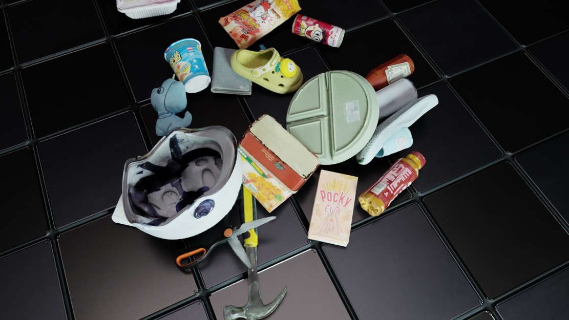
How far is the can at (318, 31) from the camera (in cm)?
126.0
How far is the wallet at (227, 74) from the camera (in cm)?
119.8
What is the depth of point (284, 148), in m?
0.985
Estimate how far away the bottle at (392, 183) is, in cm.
102.4
